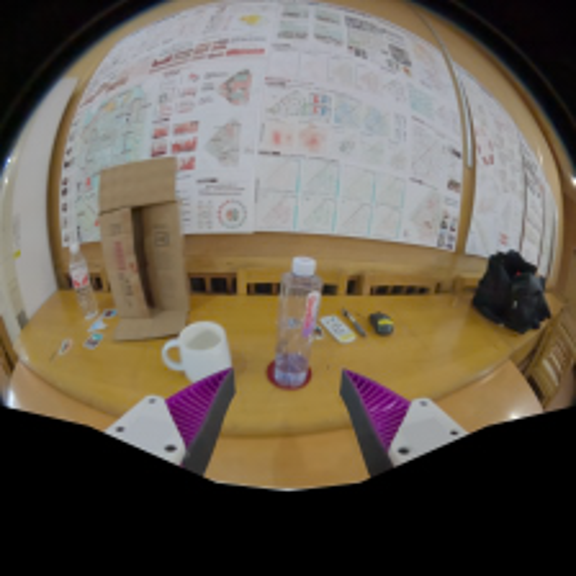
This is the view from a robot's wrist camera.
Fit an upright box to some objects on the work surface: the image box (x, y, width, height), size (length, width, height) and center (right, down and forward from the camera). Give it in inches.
- white mug: [162, 321, 69, 62]; [4.7, 3.1, 3.8]; [-6.4, 5.1, 14.4] in

